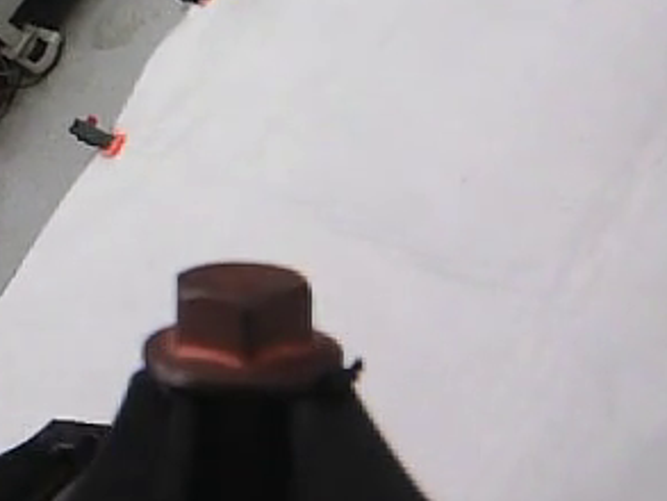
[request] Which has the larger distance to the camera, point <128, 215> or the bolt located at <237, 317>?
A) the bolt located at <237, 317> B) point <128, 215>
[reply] B) point <128, 215>
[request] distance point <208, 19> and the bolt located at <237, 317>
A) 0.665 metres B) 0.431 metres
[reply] A) 0.665 metres
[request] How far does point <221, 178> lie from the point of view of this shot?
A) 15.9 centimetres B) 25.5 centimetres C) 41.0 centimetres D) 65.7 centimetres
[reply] D) 65.7 centimetres
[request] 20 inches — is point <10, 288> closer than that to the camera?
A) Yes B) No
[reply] B) No
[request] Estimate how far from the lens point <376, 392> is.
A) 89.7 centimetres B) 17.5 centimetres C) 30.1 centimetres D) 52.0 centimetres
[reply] D) 52.0 centimetres
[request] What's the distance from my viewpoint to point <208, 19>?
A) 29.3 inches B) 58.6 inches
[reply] A) 29.3 inches
